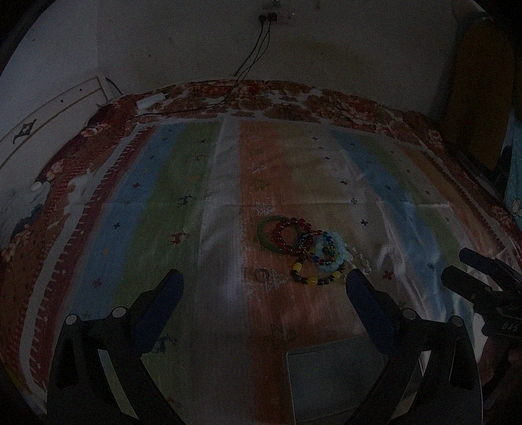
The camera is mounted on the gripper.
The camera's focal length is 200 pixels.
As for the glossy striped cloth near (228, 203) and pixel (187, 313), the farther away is the glossy striped cloth near (228, 203).
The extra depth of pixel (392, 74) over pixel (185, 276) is 500mm.
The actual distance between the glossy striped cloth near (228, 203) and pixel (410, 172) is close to 602mm.
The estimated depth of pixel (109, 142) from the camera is 507mm.
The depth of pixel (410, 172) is 541mm.
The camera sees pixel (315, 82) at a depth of 849mm.
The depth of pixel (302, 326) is 223mm.
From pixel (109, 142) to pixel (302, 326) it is 759mm.
